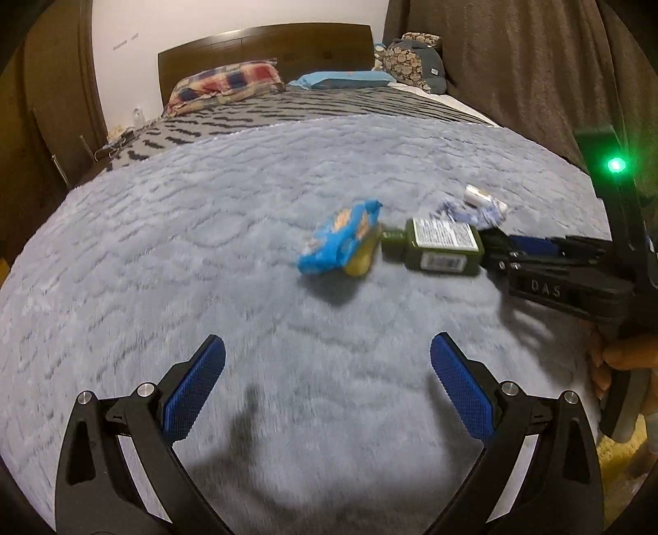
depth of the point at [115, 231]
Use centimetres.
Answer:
Measured from the camera, the point at [115, 231] is 24.8 centimetres away.
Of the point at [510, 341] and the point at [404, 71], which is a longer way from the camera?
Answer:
Of the point at [510, 341] and the point at [404, 71], the more distant from the viewpoint is the point at [404, 71].
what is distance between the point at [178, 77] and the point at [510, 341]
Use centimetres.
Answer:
The distance from the point at [178, 77] to the point at [510, 341] is 191.5 centimetres.
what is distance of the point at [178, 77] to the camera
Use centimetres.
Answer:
The z-distance from the camera to the point at [178, 77] is 107.4 centimetres.
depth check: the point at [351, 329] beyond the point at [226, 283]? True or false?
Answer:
False
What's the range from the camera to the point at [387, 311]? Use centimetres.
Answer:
From the viewpoint of this photo, the point at [387, 311] is 16.9 centimetres away.
